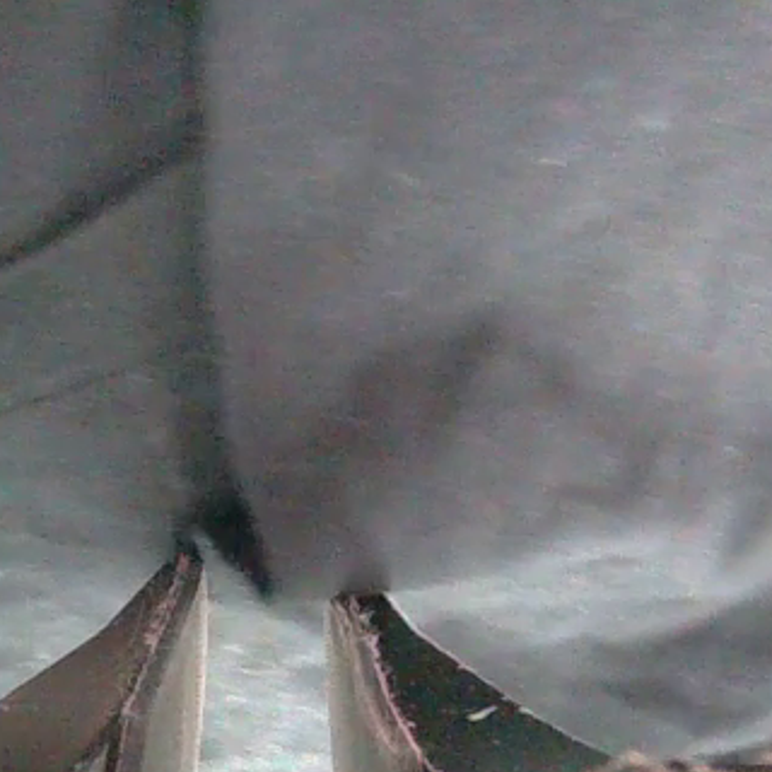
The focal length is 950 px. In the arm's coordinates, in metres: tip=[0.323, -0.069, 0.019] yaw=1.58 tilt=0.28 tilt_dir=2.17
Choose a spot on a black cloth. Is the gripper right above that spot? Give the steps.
Black cloth: at (510, 252)
Going straight down, the gripper lands at: (259, 571)
Error right in the image ≈ 0.032 m
Error up in the image ≈ 0.054 m
Image right, in the arm's axes = (cos(yaw), sin(yaw)) = (cos(1.58), sin(1.58)) = (-0.009, 1.000)
Image up, in the arm's axes = (-sin(yaw), cos(yaw)) = (-1.000, -0.009)
Move = error right × image right + error up × image up = 0.032 × (-0.009, 1.000) + 0.054 × (-1.000, -0.009) = (-0.054, 0.032) m
Goal = tip + move = (0.323, -0.069) + (-0.054, 0.032) = (0.269, -0.037) m
Length of the move = √((-0.054)² + 0.032²) = 0.063 m
Lined up (within 0.02 m)? 0.063 ≥ 0.02, so no
